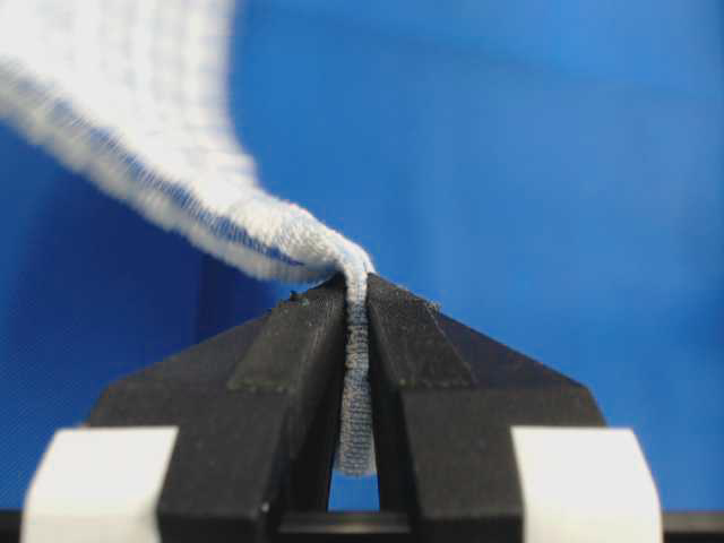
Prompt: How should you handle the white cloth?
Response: Keep a firm pinch, move gently.

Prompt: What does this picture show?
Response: A black gripper with two angled fingers is pinching the edge of a white fabric item in front of a blue background.

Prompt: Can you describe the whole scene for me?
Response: Two black gripper fingers, each with a white patch on it, come up from the bottom of the view and hold a piece of white, textured cloth between their tips. The cloth stretches up toward the top left, where it becomes blurry. Everything behind it is a plain blue surface.

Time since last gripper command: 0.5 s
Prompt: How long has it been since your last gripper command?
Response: It has been 0.5 s since my last gripper command.

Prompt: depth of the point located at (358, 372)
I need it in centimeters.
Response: 13.5 centimeters, roughly.

